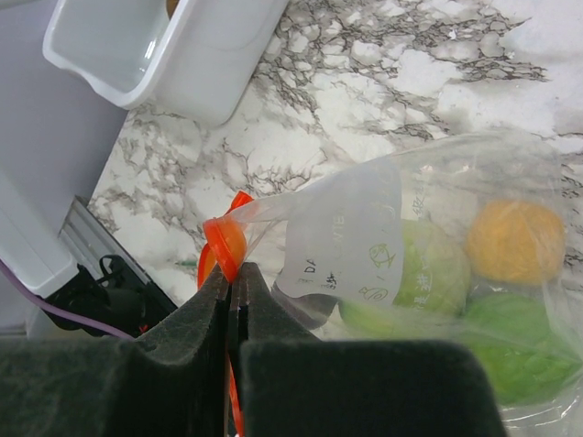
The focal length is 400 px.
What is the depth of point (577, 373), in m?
0.257
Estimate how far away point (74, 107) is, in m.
0.657
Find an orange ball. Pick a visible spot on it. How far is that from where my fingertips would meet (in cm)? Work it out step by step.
Where the fingertips would meet: pixel (236, 269), depth ≈ 14.9 cm
Orange ball: pixel (515, 246), depth ≈ 27.8 cm
Ahead = object depth - fingertip depth = 27.8 - 14.9 = 12.9 cm
Right of the fingertips ≈ 19.1 cm
Down from the fingertips ≈ 0.1 cm
Total distance = √(ahead² + right² + down²) = √(12.9² + 19.1² + 0.1²) = 23.0 cm
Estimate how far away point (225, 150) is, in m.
0.510
